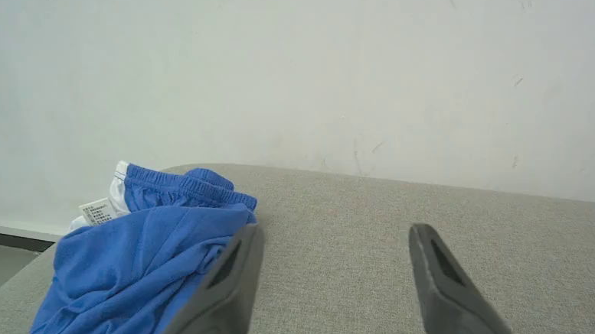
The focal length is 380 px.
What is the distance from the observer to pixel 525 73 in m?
0.51

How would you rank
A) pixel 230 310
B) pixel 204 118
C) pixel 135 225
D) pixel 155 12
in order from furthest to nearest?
pixel 204 118 → pixel 155 12 → pixel 135 225 → pixel 230 310

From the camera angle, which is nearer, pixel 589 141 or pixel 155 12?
pixel 589 141

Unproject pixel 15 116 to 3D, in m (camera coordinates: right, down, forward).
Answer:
(-0.556, -0.099, 0.814)

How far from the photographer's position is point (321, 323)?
0.890 feet

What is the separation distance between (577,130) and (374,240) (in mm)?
409

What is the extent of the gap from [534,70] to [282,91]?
15.09 inches

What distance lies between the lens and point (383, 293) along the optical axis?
29.1cm

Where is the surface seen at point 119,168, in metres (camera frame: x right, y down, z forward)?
(-0.165, 0.002, 0.377)

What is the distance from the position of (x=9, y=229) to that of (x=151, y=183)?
893mm

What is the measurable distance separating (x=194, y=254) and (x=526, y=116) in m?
0.51

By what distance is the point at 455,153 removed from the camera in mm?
597

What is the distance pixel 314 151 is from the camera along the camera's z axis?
66.9 cm

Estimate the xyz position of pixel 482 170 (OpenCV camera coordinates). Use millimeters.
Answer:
(303, 5, 595)

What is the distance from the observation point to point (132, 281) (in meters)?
0.27

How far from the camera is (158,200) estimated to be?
0.35 metres

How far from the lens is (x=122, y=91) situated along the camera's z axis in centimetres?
71.8

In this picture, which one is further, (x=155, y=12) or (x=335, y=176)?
(x=155, y=12)

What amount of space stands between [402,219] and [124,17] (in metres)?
0.55

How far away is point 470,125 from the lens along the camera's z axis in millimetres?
570

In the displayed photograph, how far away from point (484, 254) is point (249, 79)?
46.0cm

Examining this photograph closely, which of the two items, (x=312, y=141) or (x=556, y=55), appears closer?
(x=556, y=55)

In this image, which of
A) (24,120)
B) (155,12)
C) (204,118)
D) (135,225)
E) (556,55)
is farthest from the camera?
(24,120)
